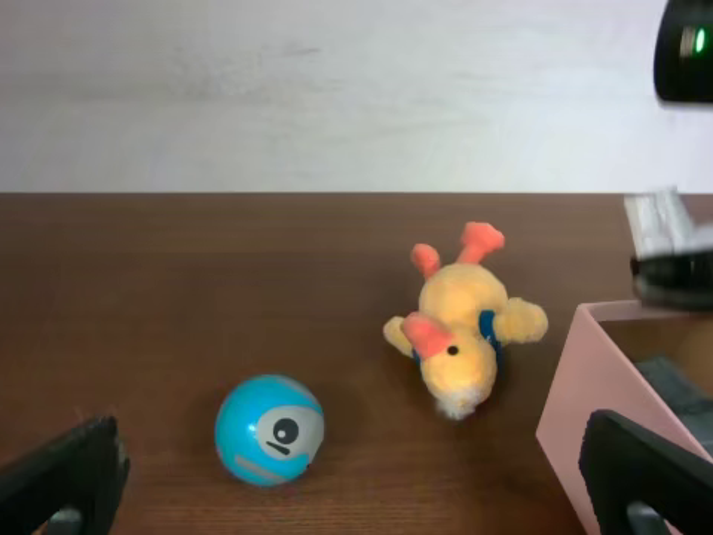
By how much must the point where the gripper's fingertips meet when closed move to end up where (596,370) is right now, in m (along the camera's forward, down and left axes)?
(0.137, 0.016, -0.117)

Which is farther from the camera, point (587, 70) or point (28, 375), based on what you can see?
point (587, 70)

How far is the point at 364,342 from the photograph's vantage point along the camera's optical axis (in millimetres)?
376

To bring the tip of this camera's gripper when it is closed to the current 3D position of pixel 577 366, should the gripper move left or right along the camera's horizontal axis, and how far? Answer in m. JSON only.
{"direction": "right", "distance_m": 0.114}

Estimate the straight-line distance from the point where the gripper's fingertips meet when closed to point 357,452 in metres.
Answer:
0.21

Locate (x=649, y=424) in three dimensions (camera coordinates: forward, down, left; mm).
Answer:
(197, 65, -121)

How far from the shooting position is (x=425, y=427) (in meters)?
0.31

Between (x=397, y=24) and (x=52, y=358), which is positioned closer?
(x=52, y=358)

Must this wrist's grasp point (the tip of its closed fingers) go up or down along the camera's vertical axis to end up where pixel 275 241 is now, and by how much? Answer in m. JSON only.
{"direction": "up", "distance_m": 0.061}

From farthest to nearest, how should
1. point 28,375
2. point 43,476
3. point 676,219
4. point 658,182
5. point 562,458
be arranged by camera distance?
1. point 658,182
2. point 28,375
3. point 562,458
4. point 676,219
5. point 43,476

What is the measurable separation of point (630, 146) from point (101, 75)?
64.1 cm

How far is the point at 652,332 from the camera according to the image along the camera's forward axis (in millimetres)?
239

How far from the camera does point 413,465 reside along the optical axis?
0.928ft

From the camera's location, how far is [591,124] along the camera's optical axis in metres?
0.59

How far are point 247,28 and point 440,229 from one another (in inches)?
11.93

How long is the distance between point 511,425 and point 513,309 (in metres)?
0.07

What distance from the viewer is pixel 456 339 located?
0.31 m

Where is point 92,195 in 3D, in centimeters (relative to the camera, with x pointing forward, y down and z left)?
(59.5, -8.9, 32.6)

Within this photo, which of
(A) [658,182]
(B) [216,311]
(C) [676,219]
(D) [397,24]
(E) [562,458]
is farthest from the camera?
(A) [658,182]

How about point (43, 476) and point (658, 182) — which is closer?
point (43, 476)

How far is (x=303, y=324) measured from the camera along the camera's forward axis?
392 mm

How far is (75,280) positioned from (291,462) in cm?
31.0

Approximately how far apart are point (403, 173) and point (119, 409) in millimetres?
424

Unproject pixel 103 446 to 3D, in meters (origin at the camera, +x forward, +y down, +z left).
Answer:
(0.088, 0.033, 0.046)

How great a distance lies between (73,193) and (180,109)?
7.03 inches

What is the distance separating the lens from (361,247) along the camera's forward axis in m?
0.50

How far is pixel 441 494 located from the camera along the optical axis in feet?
0.88
